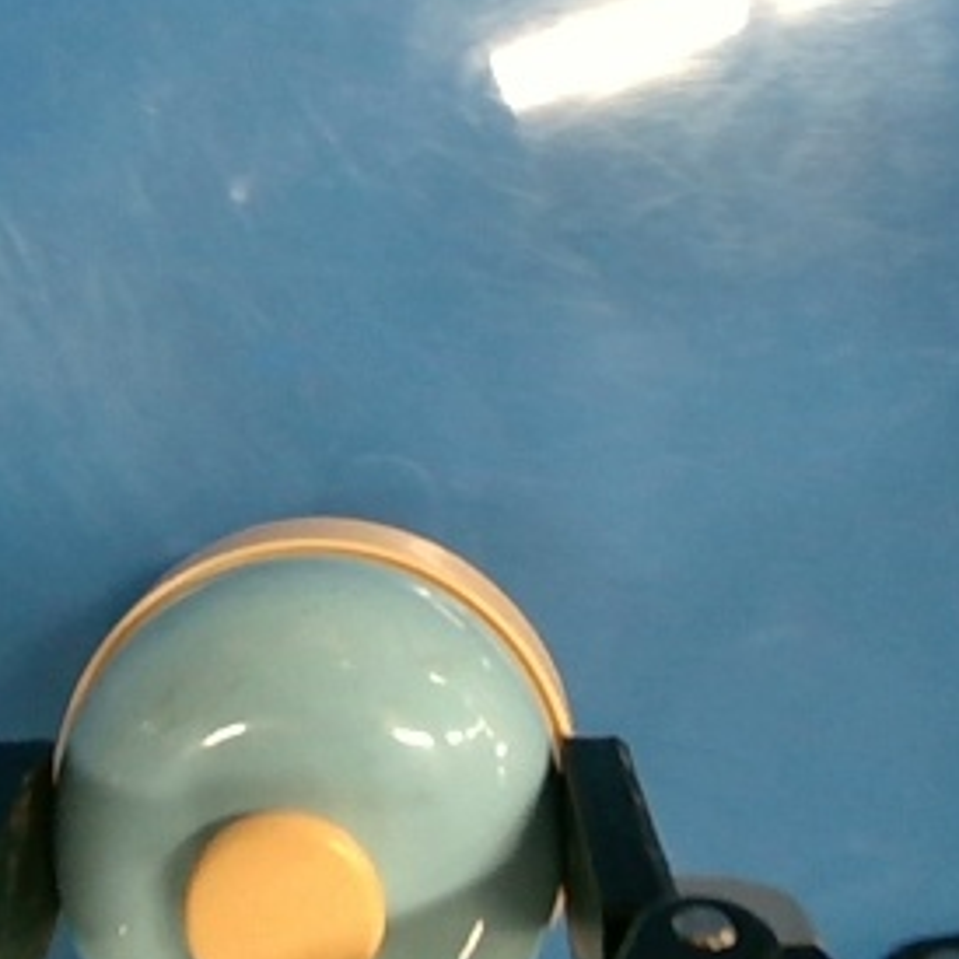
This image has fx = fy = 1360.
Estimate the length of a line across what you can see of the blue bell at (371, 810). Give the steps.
Physical size ~ 5.3 cm
Edge pixels: (61, 792), (553, 822)
Apparent size = sqrt((553 - 61)**2 + (822 - 792)**2) = 493 px
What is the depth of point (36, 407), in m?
0.194
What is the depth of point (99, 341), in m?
0.194
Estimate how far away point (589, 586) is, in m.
0.198
